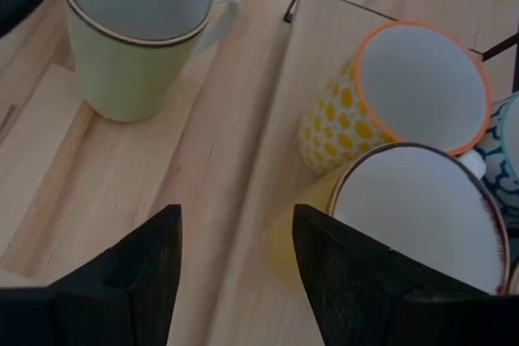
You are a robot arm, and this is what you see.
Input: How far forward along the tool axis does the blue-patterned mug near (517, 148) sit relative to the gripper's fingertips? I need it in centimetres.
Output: 10.2 cm
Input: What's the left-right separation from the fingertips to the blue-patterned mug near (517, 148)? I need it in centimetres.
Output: 17.0 cm to the right
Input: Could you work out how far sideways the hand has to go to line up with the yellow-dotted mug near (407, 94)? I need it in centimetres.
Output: 10.7 cm to the right
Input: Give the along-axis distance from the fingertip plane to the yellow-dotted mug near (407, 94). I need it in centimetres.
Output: 11.7 cm
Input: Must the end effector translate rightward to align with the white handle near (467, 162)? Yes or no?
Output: Yes
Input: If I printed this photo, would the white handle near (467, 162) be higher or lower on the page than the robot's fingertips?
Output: Higher
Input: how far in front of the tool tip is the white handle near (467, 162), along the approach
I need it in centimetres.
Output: 8.8 cm
